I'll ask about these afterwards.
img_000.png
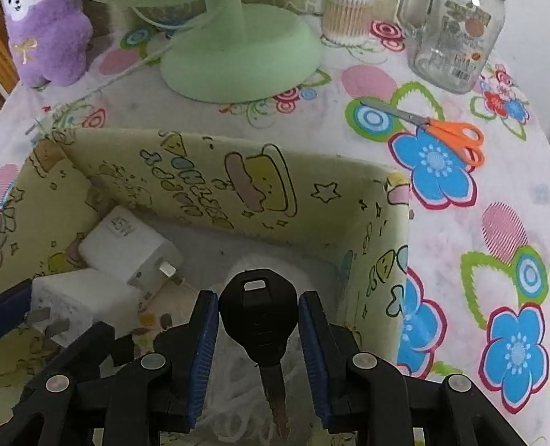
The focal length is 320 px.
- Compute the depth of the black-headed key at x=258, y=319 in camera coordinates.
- 120 millimetres.
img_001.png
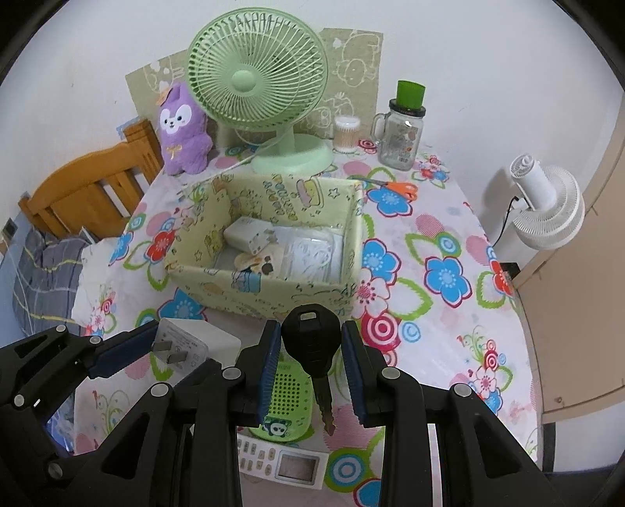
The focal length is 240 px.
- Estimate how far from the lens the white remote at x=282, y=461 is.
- 180 millimetres.
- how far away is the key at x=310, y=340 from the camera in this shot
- 120 millimetres.
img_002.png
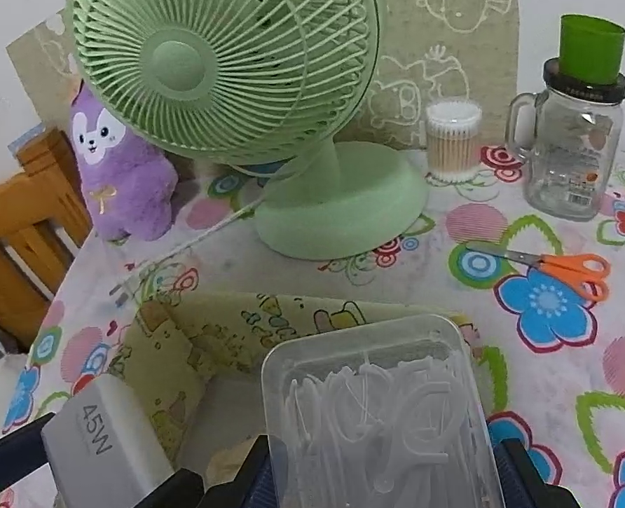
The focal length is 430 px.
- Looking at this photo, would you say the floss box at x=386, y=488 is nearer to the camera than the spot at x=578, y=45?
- Yes.
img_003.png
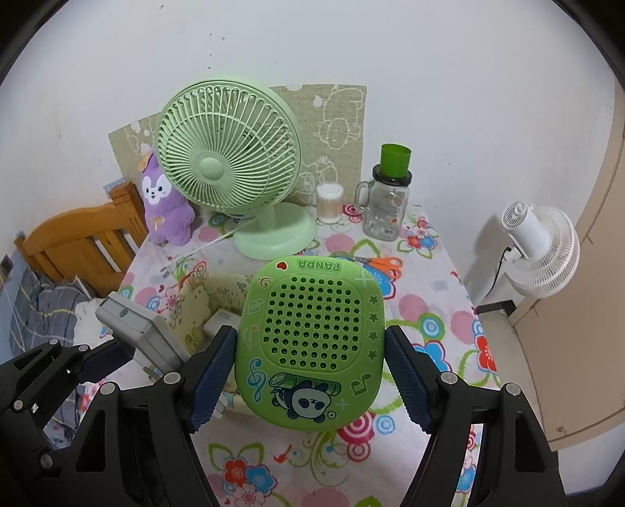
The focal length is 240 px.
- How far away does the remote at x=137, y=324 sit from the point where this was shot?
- 85 millimetres.
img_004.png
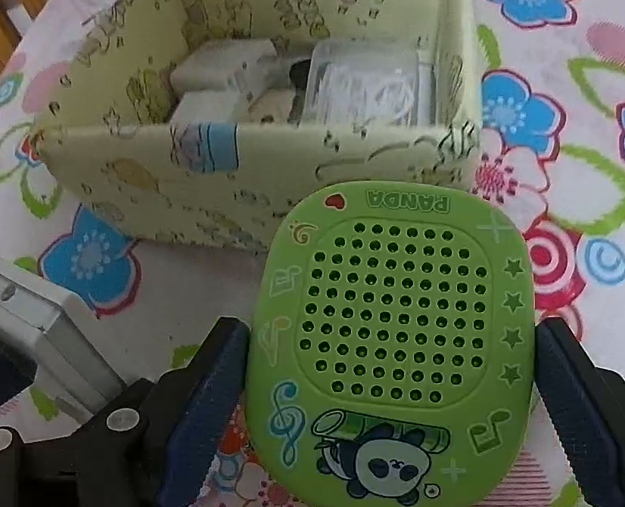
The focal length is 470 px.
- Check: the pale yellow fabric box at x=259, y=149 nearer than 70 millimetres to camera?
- No.
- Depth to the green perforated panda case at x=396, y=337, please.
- 115 millimetres.
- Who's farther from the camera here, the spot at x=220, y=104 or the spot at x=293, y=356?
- The spot at x=220, y=104.
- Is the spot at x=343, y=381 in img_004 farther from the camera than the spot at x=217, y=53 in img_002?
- No.
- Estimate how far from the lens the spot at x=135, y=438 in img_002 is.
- 135 millimetres.
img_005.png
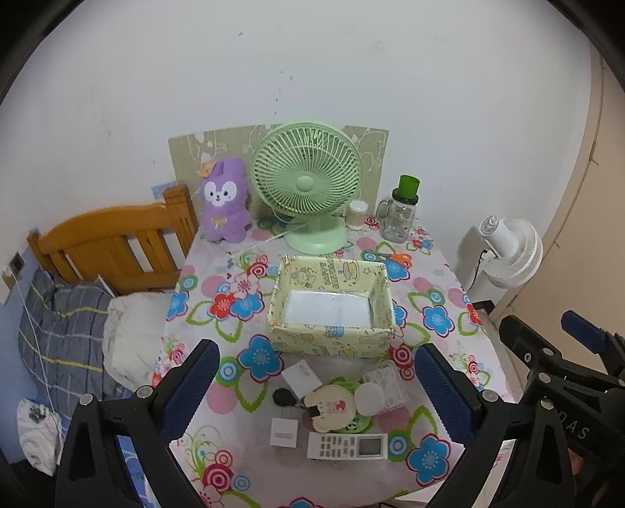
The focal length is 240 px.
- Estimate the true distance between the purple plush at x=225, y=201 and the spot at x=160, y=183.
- 247 millimetres.
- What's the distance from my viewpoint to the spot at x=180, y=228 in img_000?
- 209 millimetres.
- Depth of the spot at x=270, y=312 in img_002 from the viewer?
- 237 millimetres.
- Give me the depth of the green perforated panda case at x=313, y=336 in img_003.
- 114 millimetres.
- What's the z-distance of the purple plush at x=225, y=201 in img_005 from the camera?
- 554 millimetres.
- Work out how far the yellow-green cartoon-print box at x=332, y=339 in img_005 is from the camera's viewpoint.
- 358 millimetres.
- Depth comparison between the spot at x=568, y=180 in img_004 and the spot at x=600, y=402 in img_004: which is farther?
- The spot at x=568, y=180 in img_004.
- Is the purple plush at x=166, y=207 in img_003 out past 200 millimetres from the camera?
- Yes.
